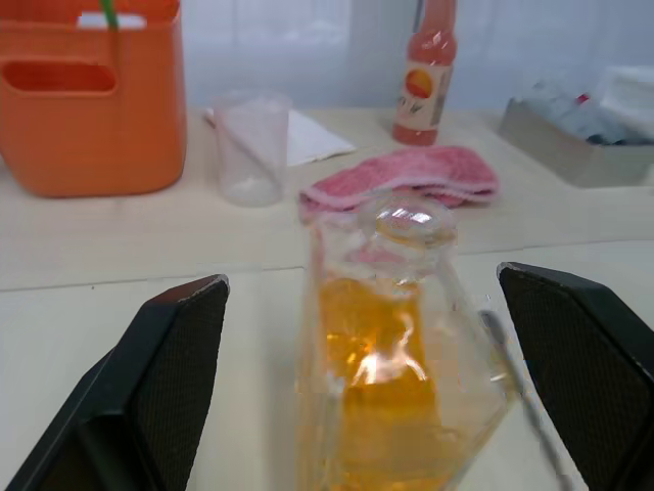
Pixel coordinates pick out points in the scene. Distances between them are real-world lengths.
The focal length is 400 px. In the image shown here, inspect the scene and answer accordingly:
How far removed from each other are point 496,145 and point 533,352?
545 millimetres

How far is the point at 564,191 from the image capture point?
46.1 centimetres

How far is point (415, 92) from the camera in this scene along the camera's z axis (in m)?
0.492

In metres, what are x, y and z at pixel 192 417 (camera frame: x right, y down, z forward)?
(-0.024, 0.032, 0.073)

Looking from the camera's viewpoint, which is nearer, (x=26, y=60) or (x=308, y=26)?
(x=26, y=60)

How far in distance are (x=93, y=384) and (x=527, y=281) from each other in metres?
0.084

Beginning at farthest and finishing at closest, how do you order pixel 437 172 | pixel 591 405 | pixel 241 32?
pixel 241 32 → pixel 437 172 → pixel 591 405

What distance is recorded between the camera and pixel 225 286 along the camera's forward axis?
0.096m

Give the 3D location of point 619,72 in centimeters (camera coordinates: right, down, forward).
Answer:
(39.8, -23.0, 53.8)

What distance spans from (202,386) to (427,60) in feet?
1.581

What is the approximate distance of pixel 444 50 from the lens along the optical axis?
46.7 cm

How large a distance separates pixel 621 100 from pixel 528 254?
1.155ft

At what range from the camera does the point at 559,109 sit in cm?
50.3

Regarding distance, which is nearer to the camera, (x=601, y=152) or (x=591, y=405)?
(x=591, y=405)

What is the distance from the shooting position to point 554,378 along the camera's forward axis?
0.077m

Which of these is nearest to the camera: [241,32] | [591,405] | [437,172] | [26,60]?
[591,405]

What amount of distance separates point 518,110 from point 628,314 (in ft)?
1.837

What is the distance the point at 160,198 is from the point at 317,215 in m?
0.160

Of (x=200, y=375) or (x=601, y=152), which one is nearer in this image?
(x=200, y=375)

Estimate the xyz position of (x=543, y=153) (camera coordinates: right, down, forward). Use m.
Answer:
(0.276, -0.112, 0.509)

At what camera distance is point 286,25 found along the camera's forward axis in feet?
2.119

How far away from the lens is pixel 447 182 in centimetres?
39.1

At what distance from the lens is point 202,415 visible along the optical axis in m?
0.078
